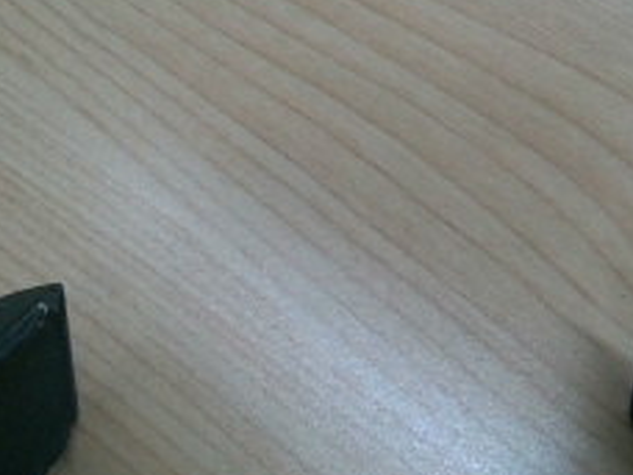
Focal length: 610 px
distance from camera to pixel 137,279 - 4 in
pixel 381,70 distance from viewpoint - 5 in
pixel 442,115 ↔ pixel 170,79 distance - 2 in
estimated 3D distance, pixel 378,373 to pixel 137,279 - 2 in
distance from pixel 254,409 to pixel 26,84 - 4 in
pixel 442,115 depth from viewpoint - 5 in
